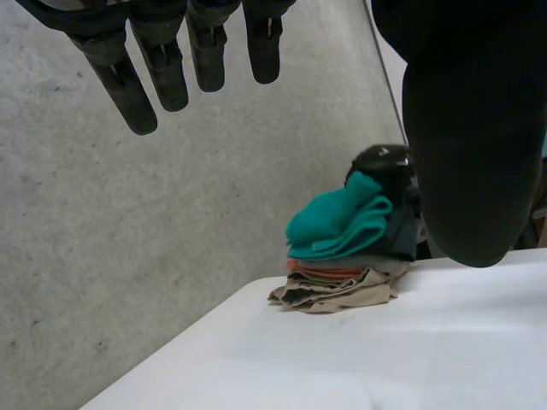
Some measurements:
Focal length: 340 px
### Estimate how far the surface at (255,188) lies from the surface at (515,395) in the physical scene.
84.2 cm.

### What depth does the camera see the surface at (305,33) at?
158.3 cm.

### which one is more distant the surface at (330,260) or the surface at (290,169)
The surface at (290,169).

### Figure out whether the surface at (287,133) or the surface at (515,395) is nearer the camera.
The surface at (515,395).

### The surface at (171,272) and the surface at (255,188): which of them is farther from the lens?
The surface at (255,188).

